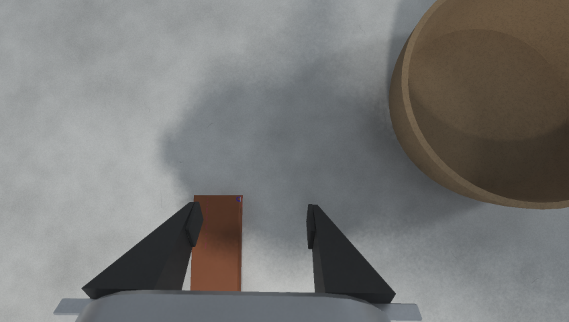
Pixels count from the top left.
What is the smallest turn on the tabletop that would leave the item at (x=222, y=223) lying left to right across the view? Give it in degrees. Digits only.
90
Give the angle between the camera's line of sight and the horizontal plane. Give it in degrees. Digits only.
83
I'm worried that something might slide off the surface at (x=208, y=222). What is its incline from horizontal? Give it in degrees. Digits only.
0
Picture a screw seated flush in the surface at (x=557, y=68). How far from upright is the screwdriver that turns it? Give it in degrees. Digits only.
65
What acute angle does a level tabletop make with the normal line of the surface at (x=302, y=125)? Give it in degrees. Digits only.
90
